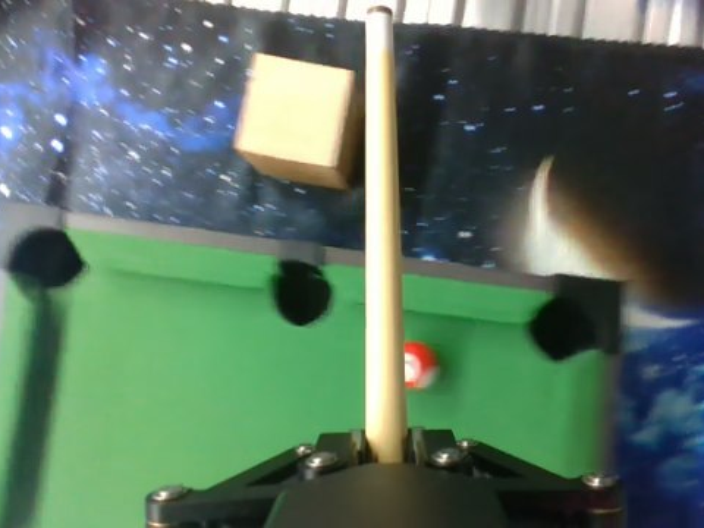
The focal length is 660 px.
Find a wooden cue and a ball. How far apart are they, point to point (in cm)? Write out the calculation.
Wooden cue: at (385, 430), depth ≈ 16.4 cm
Ball: at (417, 352), depth ≈ 36.0 cm
Offset in the image plane ≈ 1.7 cm
Depth offset = 36.0 - 16.4 = 19.6 cm
Straight-line distance = √(offset in the image plane² + depth offset²) = √(1.7² + 19.6²) = 19.7 cm
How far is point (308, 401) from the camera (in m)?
0.366
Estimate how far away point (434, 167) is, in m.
0.432
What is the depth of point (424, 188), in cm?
43.1
